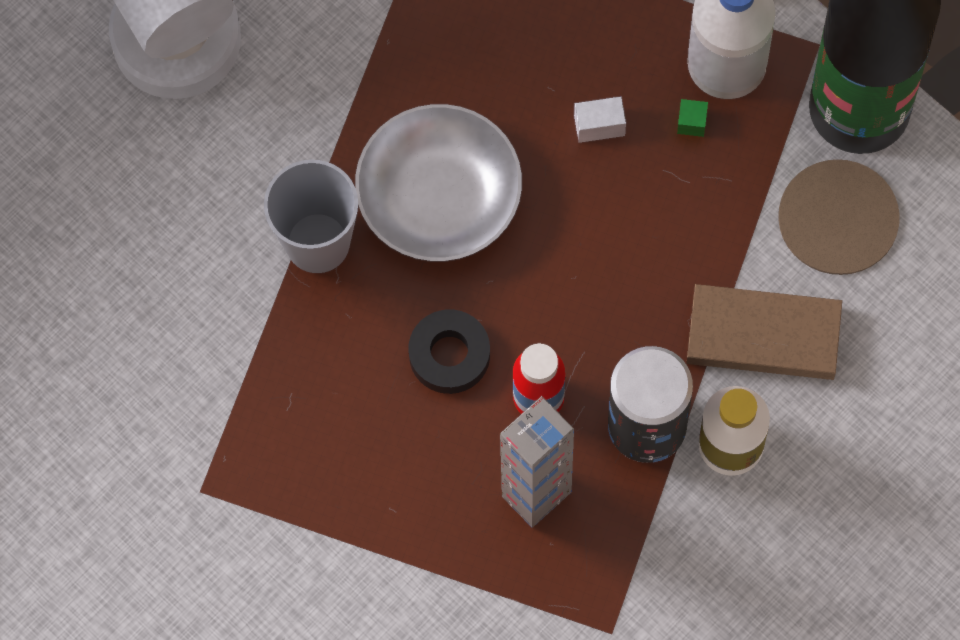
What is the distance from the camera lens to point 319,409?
298.4 cm

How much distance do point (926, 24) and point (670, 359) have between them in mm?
336

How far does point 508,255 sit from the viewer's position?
3.023 meters

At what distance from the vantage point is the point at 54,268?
3.026 meters

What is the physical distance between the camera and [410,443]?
9.756 ft

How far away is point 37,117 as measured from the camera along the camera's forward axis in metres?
3.069

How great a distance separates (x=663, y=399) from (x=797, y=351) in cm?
17.1

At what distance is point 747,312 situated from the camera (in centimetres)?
298.4

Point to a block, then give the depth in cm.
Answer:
(600, 119), 302.7 cm

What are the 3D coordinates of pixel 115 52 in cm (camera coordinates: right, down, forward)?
(-31.3, -22.9, 305.2)

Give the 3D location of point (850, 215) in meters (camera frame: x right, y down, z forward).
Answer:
(0.315, -0.089, 3.027)

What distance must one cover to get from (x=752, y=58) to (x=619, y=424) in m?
0.338

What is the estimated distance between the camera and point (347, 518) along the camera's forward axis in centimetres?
295.5

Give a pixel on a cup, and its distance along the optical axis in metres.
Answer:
[312, 213], 3.030 metres

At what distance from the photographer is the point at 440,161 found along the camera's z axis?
3.046m

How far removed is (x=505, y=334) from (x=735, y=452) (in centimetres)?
23.5
